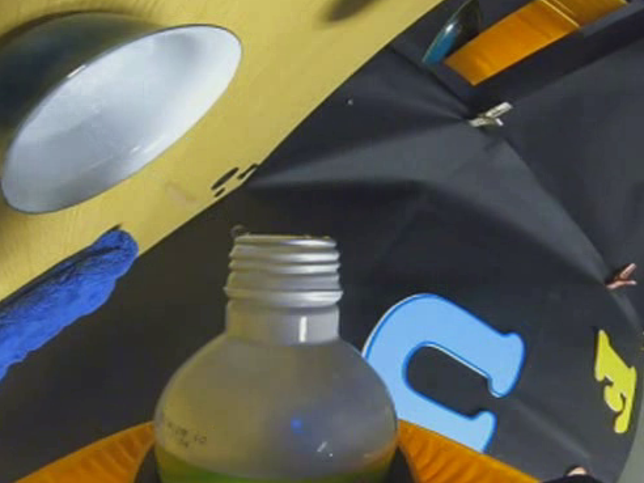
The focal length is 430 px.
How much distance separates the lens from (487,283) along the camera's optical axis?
0.65m

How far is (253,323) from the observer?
0.10 meters

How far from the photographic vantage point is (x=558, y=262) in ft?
2.19

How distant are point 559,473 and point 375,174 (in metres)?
0.74

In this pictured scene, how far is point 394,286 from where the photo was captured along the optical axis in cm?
63.2

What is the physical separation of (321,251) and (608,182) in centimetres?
75.9

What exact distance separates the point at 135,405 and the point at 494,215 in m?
0.63

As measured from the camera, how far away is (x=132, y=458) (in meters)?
0.09

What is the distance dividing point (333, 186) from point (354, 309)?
222 millimetres

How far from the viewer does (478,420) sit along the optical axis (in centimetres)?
58.6

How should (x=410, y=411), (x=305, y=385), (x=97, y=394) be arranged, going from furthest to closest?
(x=410, y=411), (x=97, y=394), (x=305, y=385)

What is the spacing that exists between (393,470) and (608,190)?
2.473 feet

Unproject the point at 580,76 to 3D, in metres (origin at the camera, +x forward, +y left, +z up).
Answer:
(0.640, -0.513, 0.367)

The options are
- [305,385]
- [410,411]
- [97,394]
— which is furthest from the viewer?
[410,411]

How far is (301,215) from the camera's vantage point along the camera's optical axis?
0.66 meters

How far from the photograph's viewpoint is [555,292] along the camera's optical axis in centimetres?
66.2

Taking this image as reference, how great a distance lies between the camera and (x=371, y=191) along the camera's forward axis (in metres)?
0.66

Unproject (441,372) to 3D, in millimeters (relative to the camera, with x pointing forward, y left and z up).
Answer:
(601, -191, -226)

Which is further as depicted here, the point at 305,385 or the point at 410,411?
the point at 410,411

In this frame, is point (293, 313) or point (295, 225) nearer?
point (293, 313)

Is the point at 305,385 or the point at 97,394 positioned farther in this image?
the point at 97,394

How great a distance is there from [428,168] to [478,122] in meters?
0.14

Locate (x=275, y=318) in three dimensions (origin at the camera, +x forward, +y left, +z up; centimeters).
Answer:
(9.4, 1.1, -2.0)
